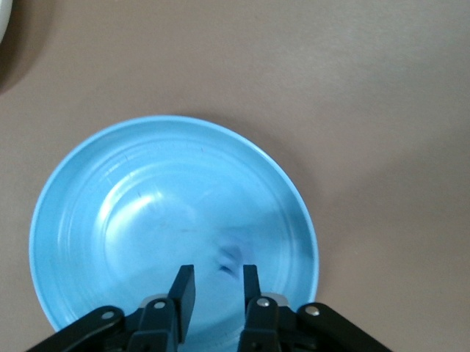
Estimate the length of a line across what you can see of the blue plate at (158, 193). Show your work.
Actual size ≈ 19.2 cm
Opposite edges: (35, 209), (317, 256)
Size in pixels = sqrt((317 - 35)^2 + (256 - 209)^2) = 286 px
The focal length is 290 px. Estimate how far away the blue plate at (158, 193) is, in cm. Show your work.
Distance from the camera = focal length * actual size / size in pixels = 290 * 19.2 / 286 = 19.5 cm
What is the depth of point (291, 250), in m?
0.200
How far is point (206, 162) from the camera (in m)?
0.199
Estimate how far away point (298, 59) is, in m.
0.197
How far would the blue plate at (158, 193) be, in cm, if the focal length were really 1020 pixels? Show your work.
Distance from the camera = focal length * actual size / size in pixels = 1020 * 19.2 / 286 = 68.5 cm
